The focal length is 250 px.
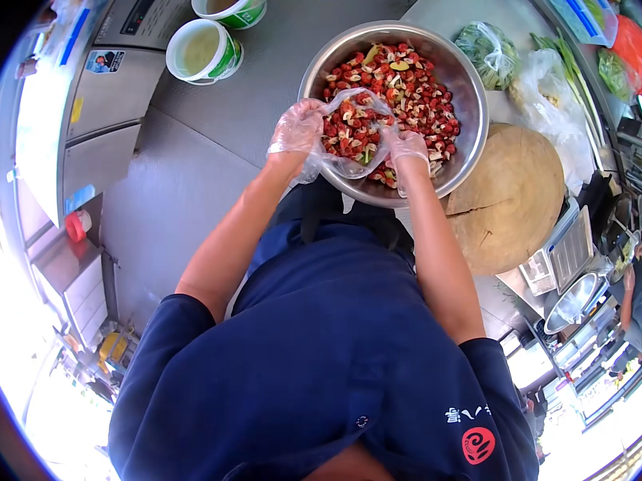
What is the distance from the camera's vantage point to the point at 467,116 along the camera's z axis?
0.433 meters

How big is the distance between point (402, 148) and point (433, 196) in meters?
0.103

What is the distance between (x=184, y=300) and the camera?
0.258m

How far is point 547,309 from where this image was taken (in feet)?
2.397

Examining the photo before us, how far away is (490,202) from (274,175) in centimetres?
48.6

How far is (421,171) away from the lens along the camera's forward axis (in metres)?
0.370

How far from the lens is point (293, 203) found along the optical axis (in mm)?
600

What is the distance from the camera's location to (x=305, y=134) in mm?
341

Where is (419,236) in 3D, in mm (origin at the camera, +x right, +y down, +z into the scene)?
(155, -5, 370)

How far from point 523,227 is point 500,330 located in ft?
6.641

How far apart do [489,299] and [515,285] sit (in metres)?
1.032

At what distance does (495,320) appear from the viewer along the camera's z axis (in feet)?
5.840

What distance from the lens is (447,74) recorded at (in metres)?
0.418

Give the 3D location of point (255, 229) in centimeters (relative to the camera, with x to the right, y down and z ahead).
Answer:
(-9.6, -1.5, 35.6)

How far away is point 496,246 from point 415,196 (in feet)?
1.178

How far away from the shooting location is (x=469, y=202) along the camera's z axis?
48.2 cm

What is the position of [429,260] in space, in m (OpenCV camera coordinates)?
(0.162, 0.031, 0.345)
